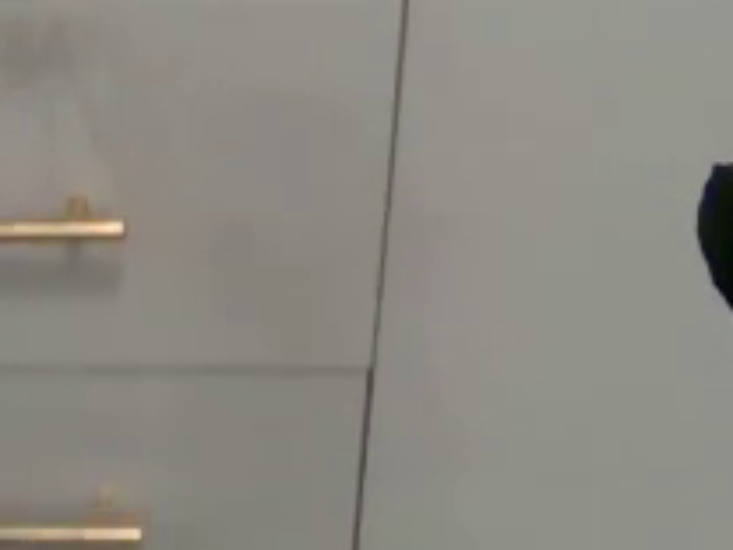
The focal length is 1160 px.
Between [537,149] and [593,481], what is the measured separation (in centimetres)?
24.3

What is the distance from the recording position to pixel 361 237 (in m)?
0.59

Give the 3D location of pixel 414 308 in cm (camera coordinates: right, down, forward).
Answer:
(2.3, 1.8, 62.5)

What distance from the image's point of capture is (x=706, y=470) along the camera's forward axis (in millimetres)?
731

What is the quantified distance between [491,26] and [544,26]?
0.95 inches

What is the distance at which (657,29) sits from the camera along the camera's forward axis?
0.55 m

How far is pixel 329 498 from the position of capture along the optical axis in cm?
70.8

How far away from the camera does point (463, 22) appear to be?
0.53m

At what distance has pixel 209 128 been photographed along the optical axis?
54.3 centimetres

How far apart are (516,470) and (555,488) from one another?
0.03m

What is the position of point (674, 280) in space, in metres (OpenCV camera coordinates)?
(0.159, 0.003, 0.637)

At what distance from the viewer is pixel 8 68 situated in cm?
51.1

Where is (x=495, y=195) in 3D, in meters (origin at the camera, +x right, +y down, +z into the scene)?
(0.062, -0.039, 0.589)

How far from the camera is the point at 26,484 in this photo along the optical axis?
2.231 ft

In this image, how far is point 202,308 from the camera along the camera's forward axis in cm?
60.8
